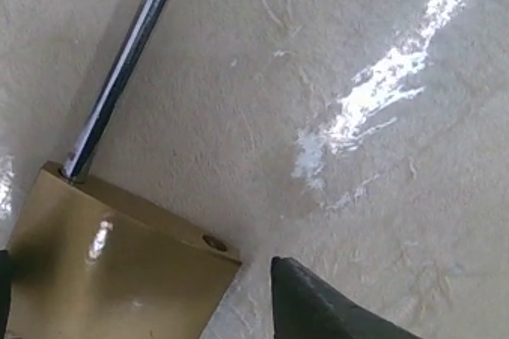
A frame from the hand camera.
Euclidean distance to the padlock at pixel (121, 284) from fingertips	6 millimetres
